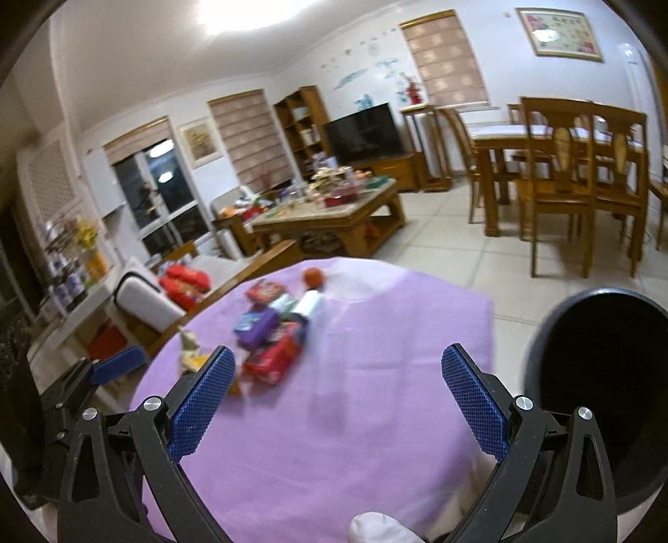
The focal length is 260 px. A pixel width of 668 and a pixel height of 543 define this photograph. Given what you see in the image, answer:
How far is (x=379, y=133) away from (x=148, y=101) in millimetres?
3488

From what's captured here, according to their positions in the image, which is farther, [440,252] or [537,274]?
[440,252]

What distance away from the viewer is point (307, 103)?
3.481m

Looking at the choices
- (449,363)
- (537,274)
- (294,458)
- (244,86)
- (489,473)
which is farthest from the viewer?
(244,86)

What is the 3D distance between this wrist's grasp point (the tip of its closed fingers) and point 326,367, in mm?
215

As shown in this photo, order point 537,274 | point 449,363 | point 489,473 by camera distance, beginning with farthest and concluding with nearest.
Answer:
point 537,274 > point 489,473 > point 449,363

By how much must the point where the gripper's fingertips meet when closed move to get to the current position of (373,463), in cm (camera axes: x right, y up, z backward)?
(3.6, -13.7, -7.0)

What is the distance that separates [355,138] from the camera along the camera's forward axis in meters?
3.392

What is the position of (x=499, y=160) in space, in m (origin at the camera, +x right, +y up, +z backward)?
(1.585, 1.145, -1.920)

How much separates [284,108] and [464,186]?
10.652ft

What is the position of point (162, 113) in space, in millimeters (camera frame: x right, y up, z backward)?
(-2529, 2440, -2575)

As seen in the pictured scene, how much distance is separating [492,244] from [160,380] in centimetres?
202.0

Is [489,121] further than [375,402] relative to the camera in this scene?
Yes

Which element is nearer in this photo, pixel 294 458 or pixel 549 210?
pixel 294 458

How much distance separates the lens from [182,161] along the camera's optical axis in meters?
3.023

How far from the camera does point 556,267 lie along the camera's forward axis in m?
1.213

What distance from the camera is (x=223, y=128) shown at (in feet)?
10.871

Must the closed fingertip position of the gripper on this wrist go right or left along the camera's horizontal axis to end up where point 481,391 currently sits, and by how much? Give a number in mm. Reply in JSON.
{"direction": "right", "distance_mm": 49}

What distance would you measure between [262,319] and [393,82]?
384.9 centimetres

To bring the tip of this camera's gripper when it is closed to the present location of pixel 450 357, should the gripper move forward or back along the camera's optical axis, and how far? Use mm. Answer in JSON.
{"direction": "back", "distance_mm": 32}

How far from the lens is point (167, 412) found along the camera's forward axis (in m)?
0.062

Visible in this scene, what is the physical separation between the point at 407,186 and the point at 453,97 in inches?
57.63

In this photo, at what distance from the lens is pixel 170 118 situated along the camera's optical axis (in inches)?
105.50

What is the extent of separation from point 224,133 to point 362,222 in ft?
10.023

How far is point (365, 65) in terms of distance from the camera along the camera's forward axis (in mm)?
2823

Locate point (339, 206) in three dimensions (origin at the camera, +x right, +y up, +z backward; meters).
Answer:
(0.035, 0.573, -1.969)

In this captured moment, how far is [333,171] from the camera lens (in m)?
2.392
